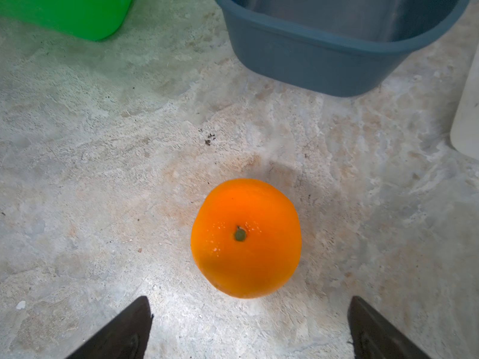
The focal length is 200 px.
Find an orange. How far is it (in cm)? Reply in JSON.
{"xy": [246, 231], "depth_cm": 12.0}
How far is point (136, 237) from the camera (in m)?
0.18
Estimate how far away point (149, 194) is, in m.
0.19
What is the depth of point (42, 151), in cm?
20.5
